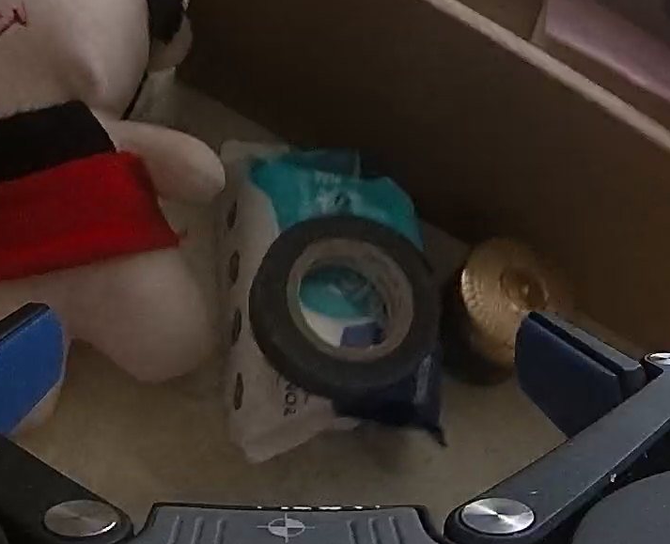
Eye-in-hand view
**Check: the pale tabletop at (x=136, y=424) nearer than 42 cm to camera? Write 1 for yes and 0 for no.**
1

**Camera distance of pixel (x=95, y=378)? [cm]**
The camera is 24.8 cm from pixel (x=95, y=378).

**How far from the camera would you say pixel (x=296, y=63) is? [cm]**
Roughly 29.1 cm from the viewpoint.

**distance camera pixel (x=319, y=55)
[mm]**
Roughly 284 mm.

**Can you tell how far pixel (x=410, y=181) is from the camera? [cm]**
About 31.6 cm from the camera.

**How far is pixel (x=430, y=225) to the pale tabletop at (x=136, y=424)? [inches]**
About 6.4 in, straight-line.

